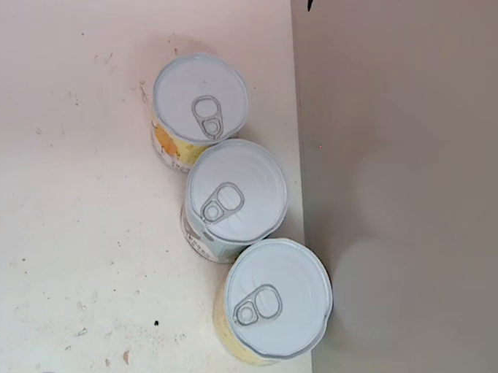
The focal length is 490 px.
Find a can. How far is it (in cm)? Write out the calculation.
Position in the image: (272, 309)
Endpoints: (227, 277), (324, 333)
Size in the image = √((324 − 227)² + (333 − 277)²) = 112 px
Real size ≈ 7.4 cm
Depth = focal length × real size ÷ size in the image = 490 × 7.4 ÷ 112 = 32.4 cm
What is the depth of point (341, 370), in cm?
31.9
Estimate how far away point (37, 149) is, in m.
0.388
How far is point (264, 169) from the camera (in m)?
0.368
